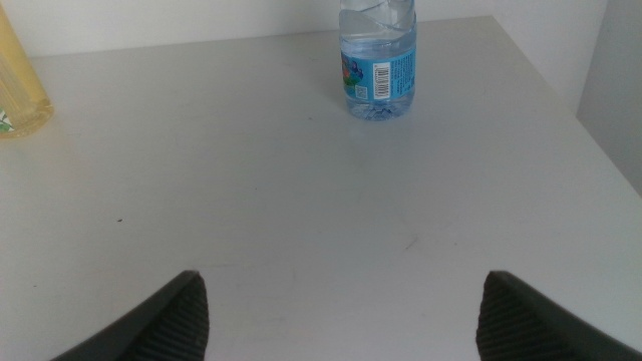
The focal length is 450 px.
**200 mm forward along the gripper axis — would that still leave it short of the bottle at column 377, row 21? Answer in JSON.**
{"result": true}

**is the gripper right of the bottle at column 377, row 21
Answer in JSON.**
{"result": false}

